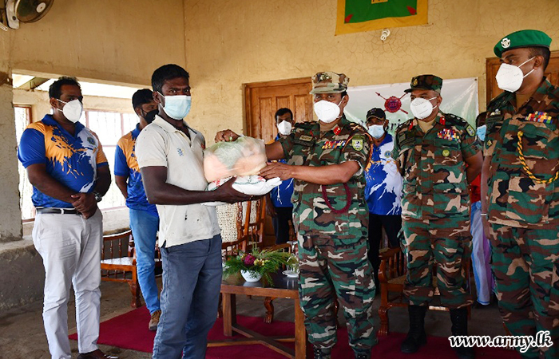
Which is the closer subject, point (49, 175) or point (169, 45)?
point (49, 175)

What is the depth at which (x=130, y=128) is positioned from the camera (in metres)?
8.58

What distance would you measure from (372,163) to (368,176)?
13 centimetres

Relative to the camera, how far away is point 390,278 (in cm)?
400

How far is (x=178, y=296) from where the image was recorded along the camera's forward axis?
7.80 ft

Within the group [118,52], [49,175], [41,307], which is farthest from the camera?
[118,52]

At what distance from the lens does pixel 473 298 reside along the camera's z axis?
442 centimetres

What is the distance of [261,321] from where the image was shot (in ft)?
13.7

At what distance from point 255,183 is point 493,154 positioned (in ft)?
4.28

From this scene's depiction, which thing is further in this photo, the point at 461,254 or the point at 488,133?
the point at 461,254

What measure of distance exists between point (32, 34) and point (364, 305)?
177 inches

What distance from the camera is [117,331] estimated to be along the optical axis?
405cm

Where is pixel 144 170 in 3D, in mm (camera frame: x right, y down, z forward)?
(-623, -43, 2311)

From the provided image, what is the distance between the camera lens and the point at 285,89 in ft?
21.9

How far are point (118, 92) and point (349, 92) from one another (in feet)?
12.2

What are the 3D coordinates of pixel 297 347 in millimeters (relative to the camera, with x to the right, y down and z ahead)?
(116, 1084, 3219)

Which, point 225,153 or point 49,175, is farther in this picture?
point 49,175

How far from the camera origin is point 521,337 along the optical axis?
2.65 meters

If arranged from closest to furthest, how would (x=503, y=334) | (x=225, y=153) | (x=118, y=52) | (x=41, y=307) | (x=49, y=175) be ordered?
(x=225, y=153)
(x=49, y=175)
(x=503, y=334)
(x=41, y=307)
(x=118, y=52)

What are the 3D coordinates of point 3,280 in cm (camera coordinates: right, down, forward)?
(-258, 95, 467)

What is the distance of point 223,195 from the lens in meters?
2.34

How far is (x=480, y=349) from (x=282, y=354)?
4.41ft

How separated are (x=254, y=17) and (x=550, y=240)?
5.22 meters
